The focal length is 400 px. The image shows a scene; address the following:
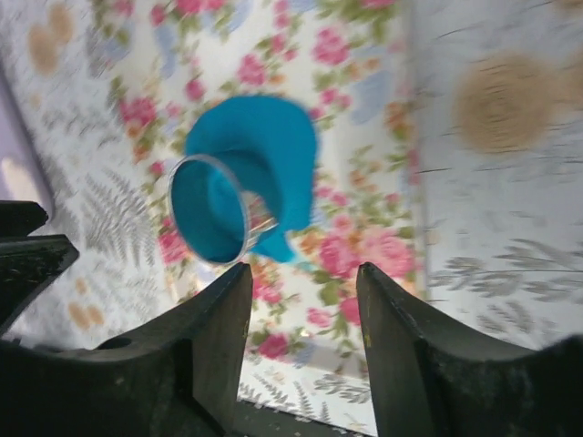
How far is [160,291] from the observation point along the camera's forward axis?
1.243ft

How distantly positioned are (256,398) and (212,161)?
0.234 m

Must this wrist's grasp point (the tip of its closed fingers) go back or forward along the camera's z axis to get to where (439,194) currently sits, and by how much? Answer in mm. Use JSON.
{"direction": "forward", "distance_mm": 60}

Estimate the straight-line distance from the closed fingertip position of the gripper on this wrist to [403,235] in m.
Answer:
0.099

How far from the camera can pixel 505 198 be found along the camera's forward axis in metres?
0.193

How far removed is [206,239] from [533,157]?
0.202 meters

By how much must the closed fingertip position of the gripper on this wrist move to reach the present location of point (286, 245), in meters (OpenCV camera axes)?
(-0.008, -0.001, 0.124)

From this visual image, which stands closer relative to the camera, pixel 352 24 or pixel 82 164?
pixel 352 24

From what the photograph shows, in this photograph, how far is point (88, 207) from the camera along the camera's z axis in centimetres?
39.2

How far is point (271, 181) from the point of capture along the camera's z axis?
9.91 inches

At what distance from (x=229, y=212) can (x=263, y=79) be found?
9.7 centimetres

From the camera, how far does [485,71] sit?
18.0cm

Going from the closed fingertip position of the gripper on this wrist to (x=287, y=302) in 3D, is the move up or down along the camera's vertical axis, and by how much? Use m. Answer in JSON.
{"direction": "down", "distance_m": 0.043}

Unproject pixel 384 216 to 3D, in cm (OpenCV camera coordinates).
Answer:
(5.5, -0.1, 22.9)

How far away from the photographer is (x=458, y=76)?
0.186 metres

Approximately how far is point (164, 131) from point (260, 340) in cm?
17.9

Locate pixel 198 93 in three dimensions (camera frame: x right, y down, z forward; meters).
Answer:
(-0.063, -0.084, 0.268)

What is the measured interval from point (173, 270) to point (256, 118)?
16.5 centimetres

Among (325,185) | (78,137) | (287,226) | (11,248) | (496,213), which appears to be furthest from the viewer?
(78,137)

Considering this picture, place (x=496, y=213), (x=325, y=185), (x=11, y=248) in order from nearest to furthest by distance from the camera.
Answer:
(x=11, y=248)
(x=496, y=213)
(x=325, y=185)

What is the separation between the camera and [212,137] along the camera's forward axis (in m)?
0.270

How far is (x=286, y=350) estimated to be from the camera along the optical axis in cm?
30.7

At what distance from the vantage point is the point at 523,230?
0.636 feet

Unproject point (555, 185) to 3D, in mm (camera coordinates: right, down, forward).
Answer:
(124, -16, 180)

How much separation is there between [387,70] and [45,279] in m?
0.191

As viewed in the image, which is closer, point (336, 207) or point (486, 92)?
point (486, 92)

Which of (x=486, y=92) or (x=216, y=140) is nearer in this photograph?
(x=486, y=92)
